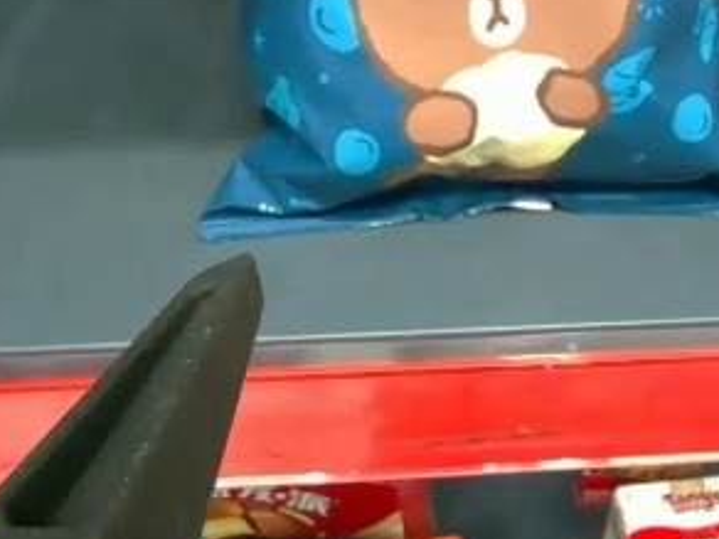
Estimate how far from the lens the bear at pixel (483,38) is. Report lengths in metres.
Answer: Approx. 0.246m
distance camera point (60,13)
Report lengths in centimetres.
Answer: Approx. 44.0cm
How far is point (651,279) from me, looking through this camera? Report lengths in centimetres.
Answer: Approx. 26.2cm
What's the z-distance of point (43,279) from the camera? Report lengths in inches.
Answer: Approx. 11.6in
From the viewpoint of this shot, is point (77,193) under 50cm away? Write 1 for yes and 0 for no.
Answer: 1
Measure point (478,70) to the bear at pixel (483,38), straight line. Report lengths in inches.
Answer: Approx. 0.4in
